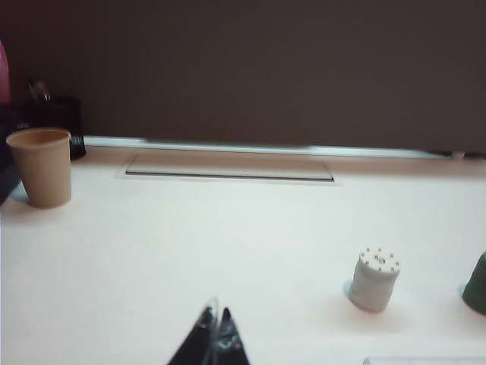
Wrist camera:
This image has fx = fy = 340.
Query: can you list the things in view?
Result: there's a tan cup, a dark container behind it, a small white object with dark dots on its top, part of a dark green object, and a dark gripper tip, all around a white table.
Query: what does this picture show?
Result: it shows a white tabletop with a few small items near its edges, a dark panel across the back and a dark gripper tip poking in from the bottom.
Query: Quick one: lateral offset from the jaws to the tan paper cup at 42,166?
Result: Should be 26.3 centimeters left.
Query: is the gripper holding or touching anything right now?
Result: no, nothing that i can see
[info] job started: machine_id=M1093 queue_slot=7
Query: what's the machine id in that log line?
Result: M1093
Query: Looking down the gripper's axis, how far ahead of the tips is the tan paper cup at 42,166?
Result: The tan paper cup at 42,166 is 33.8 centimeters ahead.
